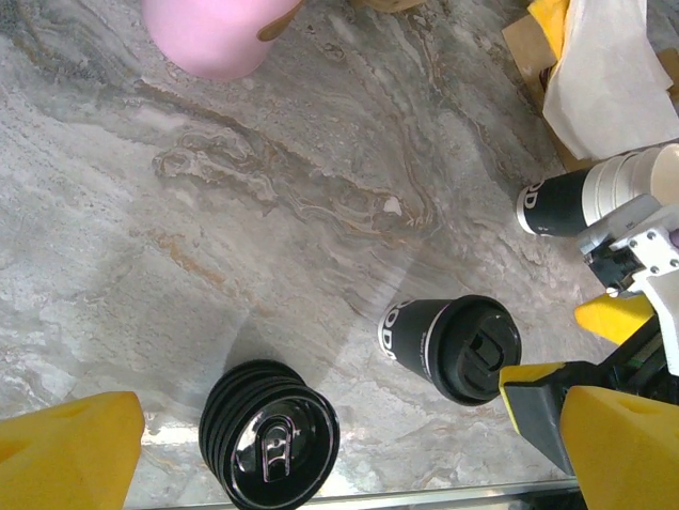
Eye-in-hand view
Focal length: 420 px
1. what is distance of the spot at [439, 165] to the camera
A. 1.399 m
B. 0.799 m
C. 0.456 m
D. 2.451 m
C. 0.456 m
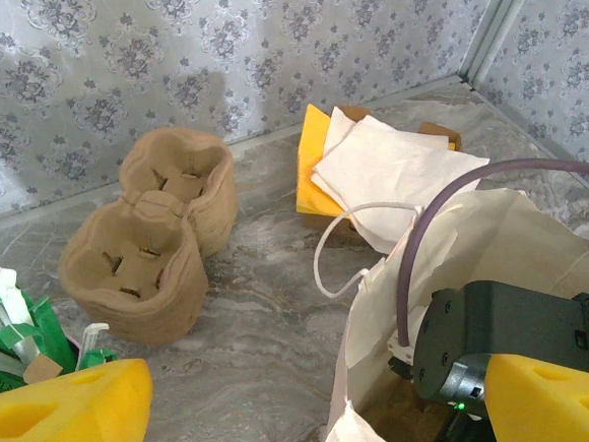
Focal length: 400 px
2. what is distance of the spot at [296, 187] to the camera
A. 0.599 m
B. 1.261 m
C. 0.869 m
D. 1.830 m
A. 0.599 m
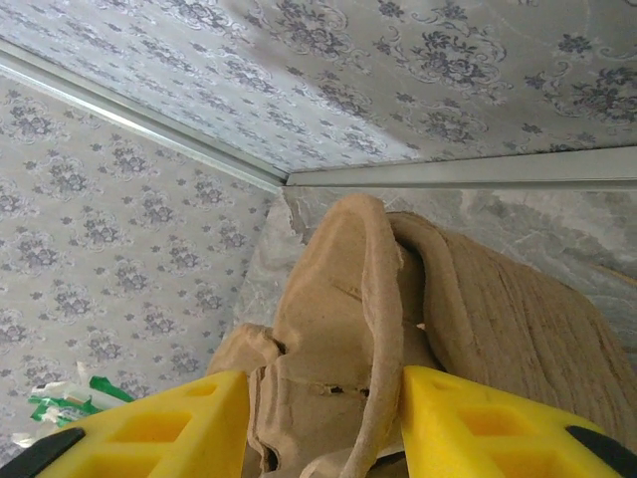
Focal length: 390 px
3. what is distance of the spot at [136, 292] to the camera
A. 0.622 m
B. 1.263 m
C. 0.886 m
A. 0.622 m
